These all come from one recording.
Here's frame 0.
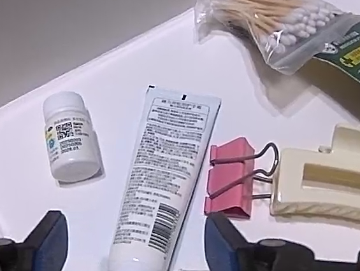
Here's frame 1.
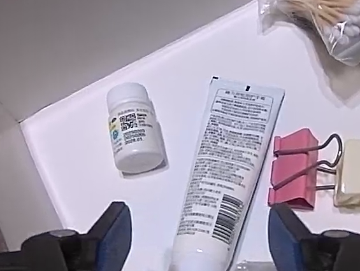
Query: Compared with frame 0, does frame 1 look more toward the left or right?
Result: left
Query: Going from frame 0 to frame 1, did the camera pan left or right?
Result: left
